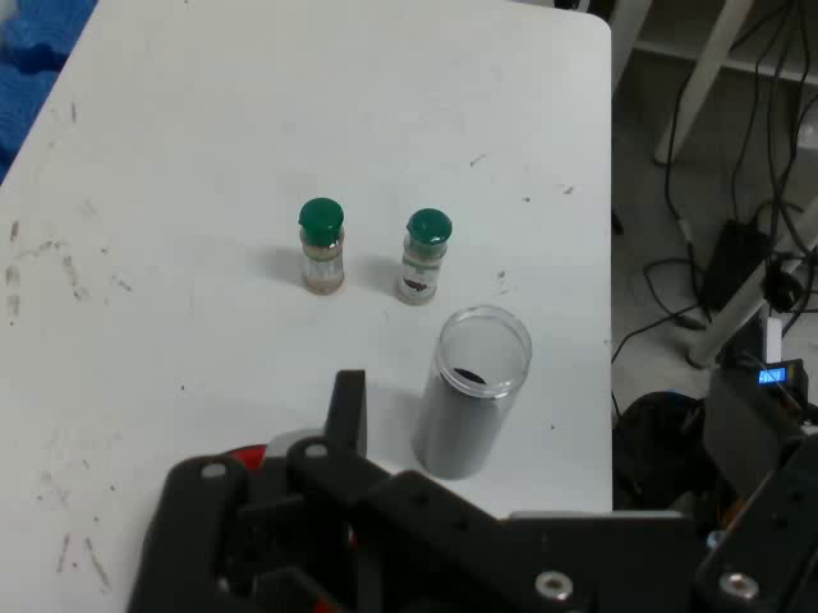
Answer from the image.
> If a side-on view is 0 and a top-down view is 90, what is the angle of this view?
59°.
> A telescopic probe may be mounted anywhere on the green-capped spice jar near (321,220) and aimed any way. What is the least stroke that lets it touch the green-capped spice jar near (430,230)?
49 millimetres.
